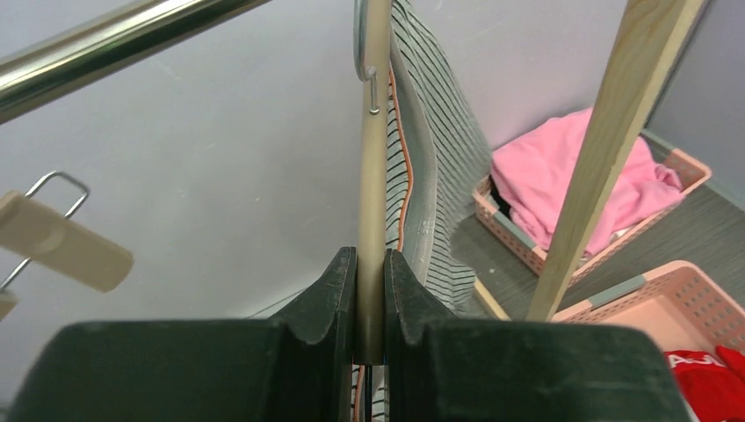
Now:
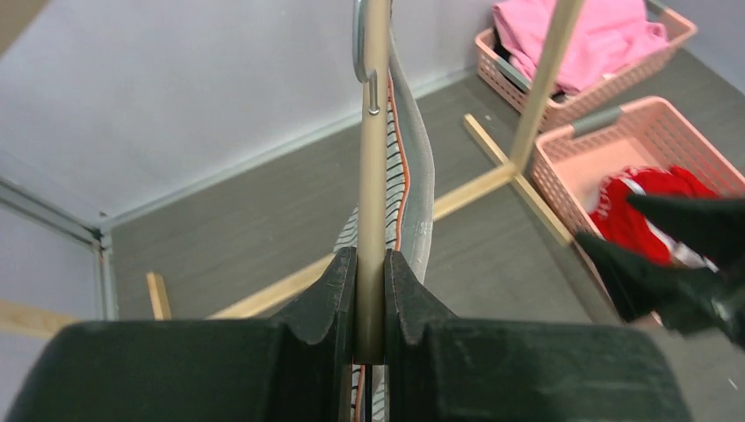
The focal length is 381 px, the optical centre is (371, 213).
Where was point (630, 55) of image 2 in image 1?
[642, 208]
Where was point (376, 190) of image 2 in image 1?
moved
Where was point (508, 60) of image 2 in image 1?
[508, 215]
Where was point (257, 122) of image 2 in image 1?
[240, 294]
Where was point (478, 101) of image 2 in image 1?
[479, 250]
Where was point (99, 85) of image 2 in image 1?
[59, 295]
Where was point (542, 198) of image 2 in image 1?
hidden
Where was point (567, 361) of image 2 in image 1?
on the gripper
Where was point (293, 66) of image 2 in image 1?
[274, 241]
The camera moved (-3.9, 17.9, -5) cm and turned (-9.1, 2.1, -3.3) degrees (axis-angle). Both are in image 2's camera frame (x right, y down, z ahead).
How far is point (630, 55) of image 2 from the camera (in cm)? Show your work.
Same point in image 1: (642, 208)
Lens distortion: small
With the camera's turn undone = (642, 208) rotated by (9.1, -2.1, 3.3) degrees = (626, 163)
Disparity in y = 163 - 55 = 108 px
Pixels from centre = 163 - 213 = -50 px
Depth = (focal length × move down - pixels from centre × move ahead) / disparity = (381 × 17.9 - (-50) × (-5)) / 108 = (6819.9 - 250) / 108 = 6569.9 / 108 = 60.8 cm
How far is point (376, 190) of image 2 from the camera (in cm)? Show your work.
Same point in image 1: it moved, so can't triangulate
Estimated depth ≈ 14.0 cm
